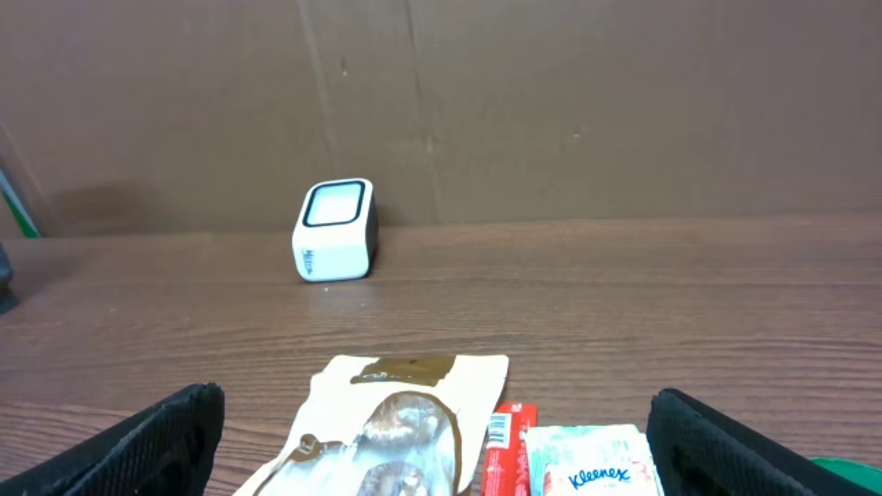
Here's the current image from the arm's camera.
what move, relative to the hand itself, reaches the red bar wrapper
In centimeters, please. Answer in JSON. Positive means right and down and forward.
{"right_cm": 4.2, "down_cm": 16.6, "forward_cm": 11.9}
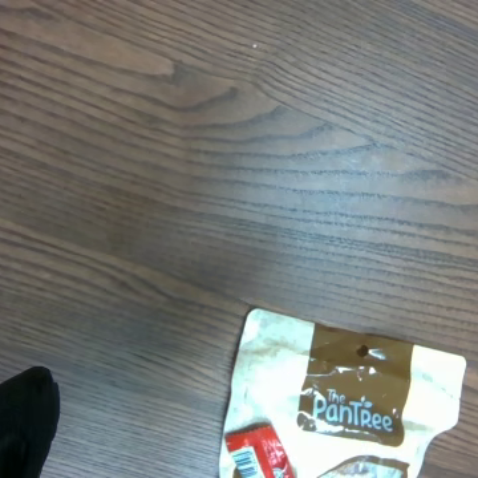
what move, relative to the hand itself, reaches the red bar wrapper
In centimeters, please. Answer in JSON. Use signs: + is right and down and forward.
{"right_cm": -1.5, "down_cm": 17.4, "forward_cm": 12.4}
